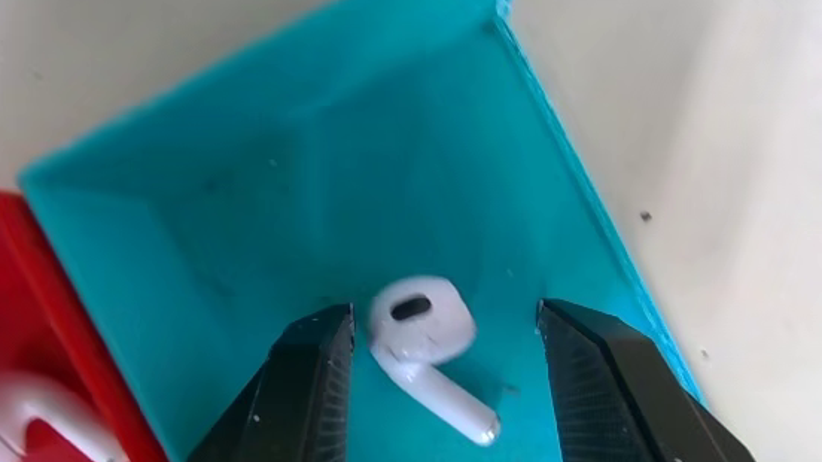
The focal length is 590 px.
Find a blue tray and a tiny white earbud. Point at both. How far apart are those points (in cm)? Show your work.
Blue tray: at (249, 198), depth: about 10.6 cm
Tiny white earbud: at (422, 333), depth: about 9.6 cm
Gap in the image plane: about 3.9 cm
Depth gap = 10.6 - 9.6 = 1.0 cm
Straight-line distance = sqrt(gap in the image plane^2 + depth gap^2) = sqrt(3.9^2 + 1.0^2) = 4.0 cm
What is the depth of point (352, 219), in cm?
10.6
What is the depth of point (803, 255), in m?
0.114
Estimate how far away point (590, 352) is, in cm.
7.7
